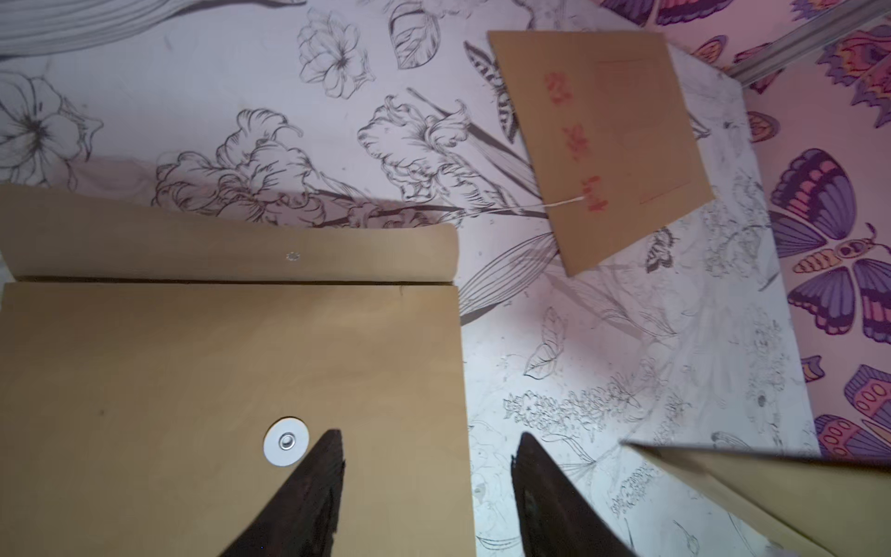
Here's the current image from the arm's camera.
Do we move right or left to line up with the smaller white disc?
I'm going with left.
